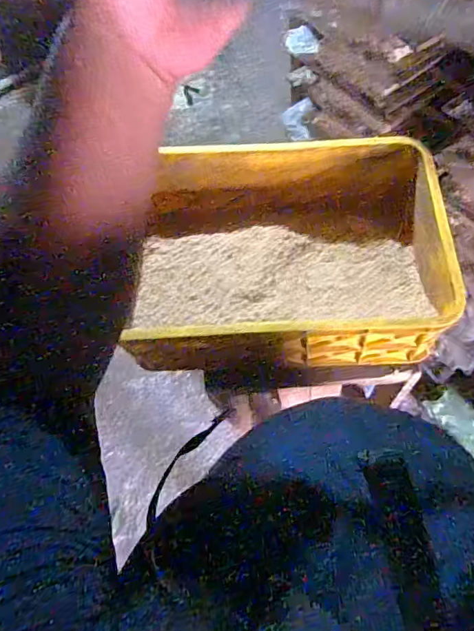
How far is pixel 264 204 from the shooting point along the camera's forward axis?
0.934m

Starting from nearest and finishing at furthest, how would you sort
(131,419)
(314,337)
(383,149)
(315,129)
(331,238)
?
(314,337), (383,149), (331,238), (315,129), (131,419)

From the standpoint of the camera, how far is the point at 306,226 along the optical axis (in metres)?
0.939

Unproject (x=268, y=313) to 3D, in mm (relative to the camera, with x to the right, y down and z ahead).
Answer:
(54, -5, 777)

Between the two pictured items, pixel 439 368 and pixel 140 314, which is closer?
pixel 140 314

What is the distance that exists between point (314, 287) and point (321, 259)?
0.084m

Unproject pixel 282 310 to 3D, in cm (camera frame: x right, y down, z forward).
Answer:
(7.8, -1.0, 77.9)

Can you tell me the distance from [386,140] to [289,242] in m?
0.283

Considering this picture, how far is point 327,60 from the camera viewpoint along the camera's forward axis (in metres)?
0.939

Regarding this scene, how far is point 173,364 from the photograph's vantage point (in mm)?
941

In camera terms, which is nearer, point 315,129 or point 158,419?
point 315,129

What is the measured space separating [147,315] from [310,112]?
2.199 feet

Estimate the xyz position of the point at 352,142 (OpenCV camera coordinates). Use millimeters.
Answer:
(233, -351, 864)

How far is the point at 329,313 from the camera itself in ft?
2.627

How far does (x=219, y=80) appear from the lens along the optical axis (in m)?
1.979

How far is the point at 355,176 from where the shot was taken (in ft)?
2.888

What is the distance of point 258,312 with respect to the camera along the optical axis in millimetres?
781

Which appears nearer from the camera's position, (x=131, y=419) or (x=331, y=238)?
(x=331, y=238)

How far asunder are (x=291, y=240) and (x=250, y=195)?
135 mm

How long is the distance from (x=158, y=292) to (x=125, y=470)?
792 mm

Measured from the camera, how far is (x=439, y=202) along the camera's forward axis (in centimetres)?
74.8

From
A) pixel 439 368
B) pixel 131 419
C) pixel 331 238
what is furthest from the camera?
pixel 131 419

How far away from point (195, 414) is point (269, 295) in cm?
81.4
